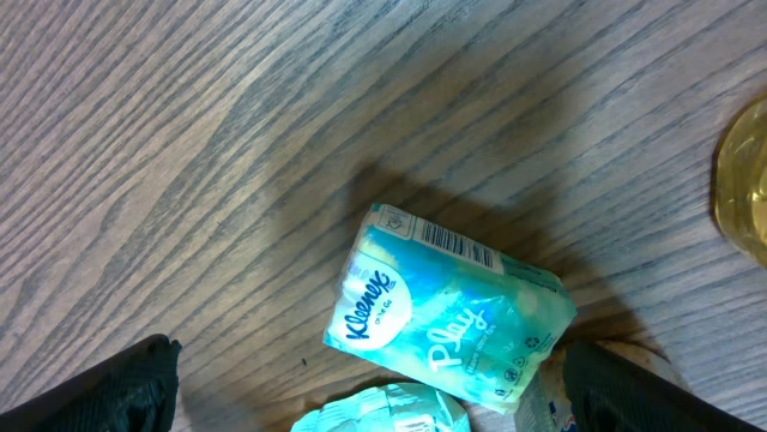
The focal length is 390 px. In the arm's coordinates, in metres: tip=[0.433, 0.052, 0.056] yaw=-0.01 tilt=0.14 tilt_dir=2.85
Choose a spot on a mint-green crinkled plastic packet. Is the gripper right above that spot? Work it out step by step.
Mint-green crinkled plastic packet: at (451, 313)
Spot straight below the gripper: (394, 281)
Error right in the image ≈ 0.019 m
Error up in the image ≈ -0.011 m
Image right, in the arm's axes = (cos(yaw), sin(yaw)) = (cos(-0.01), sin(-0.01)) = (1.000, -0.010)
Image up, in the arm's axes = (-sin(yaw), cos(yaw)) = (0.010, 1.000)
Move = error right × image right + error up × image up = 0.019 × (1.000, -0.010) + (-0.011) × (0.010, 1.000) = (0.019, -0.011) m
Target = tip + move = (0.433, 0.052) + (0.019, -0.011) = (0.452, 0.041) m
Length of the move = √(0.019² + (-0.011)²) = 0.022 m
Lined up (within 0.02 m)? 0.022 ≥ 0.02, so no
